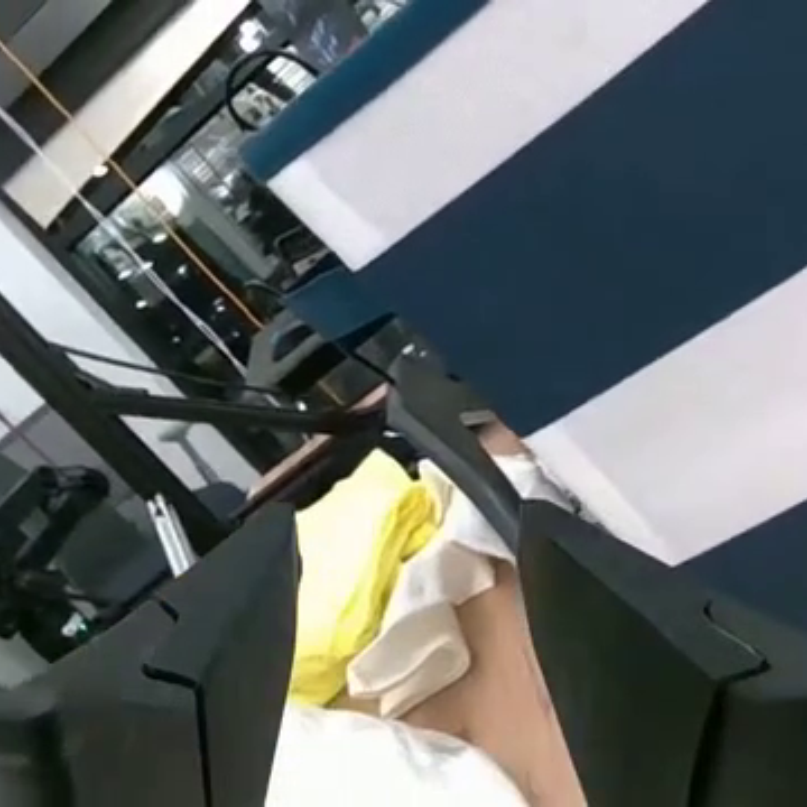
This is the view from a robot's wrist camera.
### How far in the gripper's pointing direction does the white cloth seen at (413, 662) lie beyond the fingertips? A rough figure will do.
It's 23 centimetres.

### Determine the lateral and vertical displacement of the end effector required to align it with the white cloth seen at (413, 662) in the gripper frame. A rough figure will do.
It's 2 centimetres right and 22 centimetres down.

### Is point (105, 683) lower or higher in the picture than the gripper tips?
Point (105, 683) is lower in the picture.

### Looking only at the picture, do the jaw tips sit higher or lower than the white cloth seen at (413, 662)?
The jaw tips are higher in the picture.

